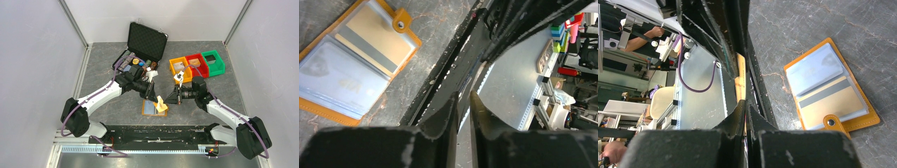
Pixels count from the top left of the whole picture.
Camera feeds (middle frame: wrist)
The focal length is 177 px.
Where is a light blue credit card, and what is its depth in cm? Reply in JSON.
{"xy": [331, 79], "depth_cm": 20.5}
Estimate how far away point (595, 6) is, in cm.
32.8
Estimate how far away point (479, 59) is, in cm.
41.2
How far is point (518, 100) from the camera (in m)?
0.636
